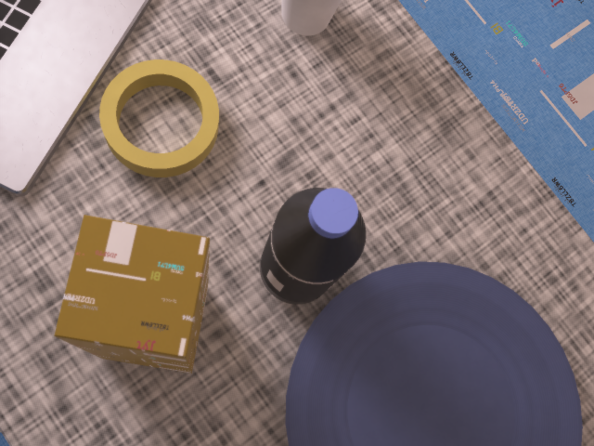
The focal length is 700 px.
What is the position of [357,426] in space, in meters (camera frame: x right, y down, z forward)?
(0.052, 0.173, 0.593)

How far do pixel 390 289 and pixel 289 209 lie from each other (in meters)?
0.170

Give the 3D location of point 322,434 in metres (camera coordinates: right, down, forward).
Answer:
(0.021, 0.176, 0.581)

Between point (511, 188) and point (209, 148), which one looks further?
point (511, 188)

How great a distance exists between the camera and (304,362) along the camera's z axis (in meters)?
0.589

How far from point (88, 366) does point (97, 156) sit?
0.607 feet

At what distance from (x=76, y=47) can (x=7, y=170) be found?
0.425ft

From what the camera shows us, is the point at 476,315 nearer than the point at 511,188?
Yes

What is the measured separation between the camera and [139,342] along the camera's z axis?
1.315 ft

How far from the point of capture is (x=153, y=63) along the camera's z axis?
63.1cm

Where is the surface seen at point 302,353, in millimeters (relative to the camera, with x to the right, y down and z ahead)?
(4, 110, 589)

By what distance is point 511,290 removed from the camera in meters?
0.627

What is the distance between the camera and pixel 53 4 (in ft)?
2.119

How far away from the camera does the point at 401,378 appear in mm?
608

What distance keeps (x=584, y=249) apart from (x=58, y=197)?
0.488m

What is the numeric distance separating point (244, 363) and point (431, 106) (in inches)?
12.02

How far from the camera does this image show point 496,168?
26.58 inches

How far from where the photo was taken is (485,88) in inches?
57.32

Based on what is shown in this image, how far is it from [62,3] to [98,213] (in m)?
0.202

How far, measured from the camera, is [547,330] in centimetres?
62.2
